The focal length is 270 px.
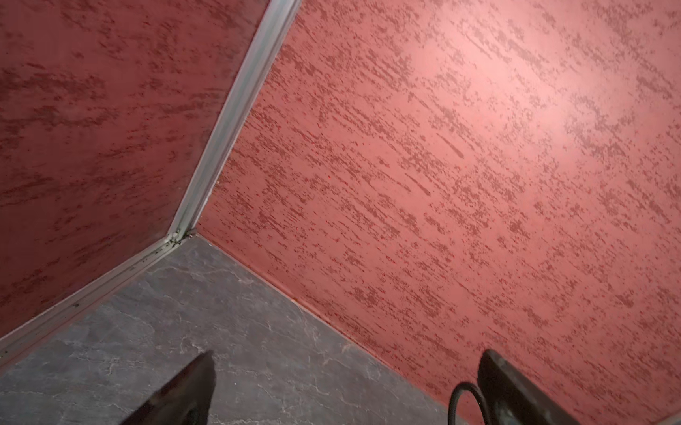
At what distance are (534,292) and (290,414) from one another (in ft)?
1.75

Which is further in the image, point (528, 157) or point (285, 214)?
point (285, 214)

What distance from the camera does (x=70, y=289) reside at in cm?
42.1

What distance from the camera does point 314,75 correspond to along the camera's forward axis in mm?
488

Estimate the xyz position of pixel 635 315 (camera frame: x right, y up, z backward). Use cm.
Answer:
(62.0, -20.3, -54.1)

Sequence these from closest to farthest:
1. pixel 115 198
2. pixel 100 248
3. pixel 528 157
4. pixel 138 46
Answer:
pixel 138 46
pixel 115 198
pixel 100 248
pixel 528 157

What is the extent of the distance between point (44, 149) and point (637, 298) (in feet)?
3.12

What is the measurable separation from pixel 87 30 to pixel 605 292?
0.87m

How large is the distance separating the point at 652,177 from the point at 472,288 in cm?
35.4

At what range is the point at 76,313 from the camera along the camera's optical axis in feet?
1.29

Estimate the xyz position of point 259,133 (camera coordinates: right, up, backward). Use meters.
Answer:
(-0.162, 0.149, -0.542)

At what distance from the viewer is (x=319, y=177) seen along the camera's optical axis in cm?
55.1

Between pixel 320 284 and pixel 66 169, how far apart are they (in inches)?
18.68

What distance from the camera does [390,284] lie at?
1.997 ft

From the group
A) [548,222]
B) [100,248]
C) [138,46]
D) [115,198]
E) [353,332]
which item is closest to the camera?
[138,46]

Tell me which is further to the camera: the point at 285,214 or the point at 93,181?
the point at 285,214

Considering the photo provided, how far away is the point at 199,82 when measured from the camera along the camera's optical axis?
401mm

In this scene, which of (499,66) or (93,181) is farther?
(499,66)

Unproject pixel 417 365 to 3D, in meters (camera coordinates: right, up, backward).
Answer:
(0.199, -0.369, -0.679)

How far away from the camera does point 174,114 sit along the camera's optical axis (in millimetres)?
396

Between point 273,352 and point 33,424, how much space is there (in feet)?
0.99

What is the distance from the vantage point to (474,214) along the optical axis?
0.52 meters

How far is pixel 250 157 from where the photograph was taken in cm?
56.3
